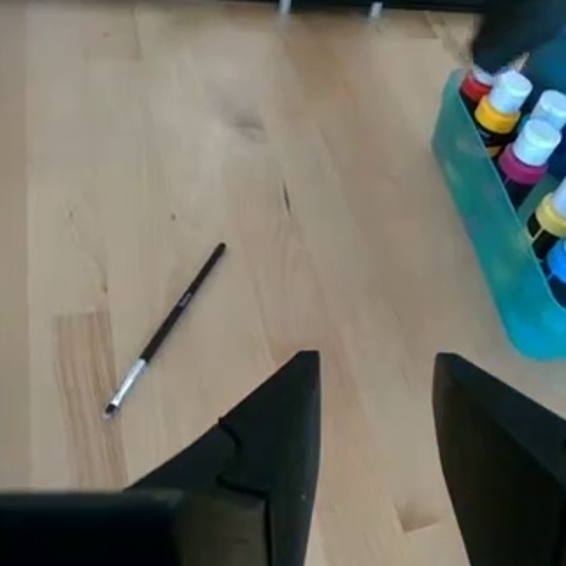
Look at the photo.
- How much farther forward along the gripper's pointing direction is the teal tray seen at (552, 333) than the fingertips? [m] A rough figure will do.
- 0.24 m
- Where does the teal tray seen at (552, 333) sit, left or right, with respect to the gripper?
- right
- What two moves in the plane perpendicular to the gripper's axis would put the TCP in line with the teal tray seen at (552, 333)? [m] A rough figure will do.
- right: 0.14 m, then down: 0.11 m
